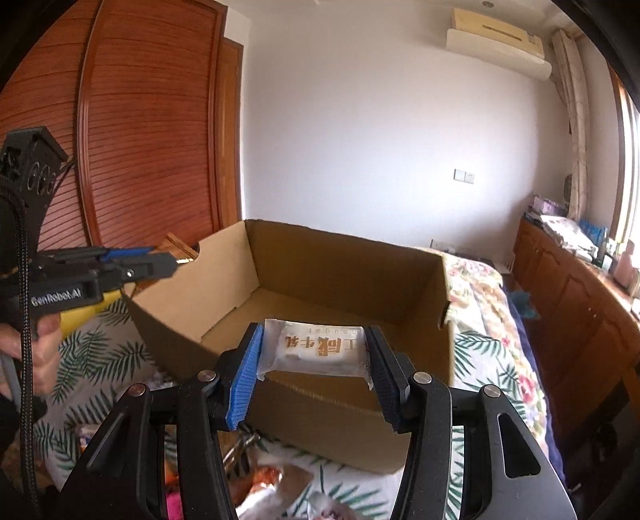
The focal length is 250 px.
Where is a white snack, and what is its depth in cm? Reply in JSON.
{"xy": [292, 345], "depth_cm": 10.6}
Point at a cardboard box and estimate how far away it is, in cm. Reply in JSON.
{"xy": [256, 269], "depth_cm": 41.5}
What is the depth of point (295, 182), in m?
2.038
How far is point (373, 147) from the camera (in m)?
1.695
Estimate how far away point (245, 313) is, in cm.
36.5
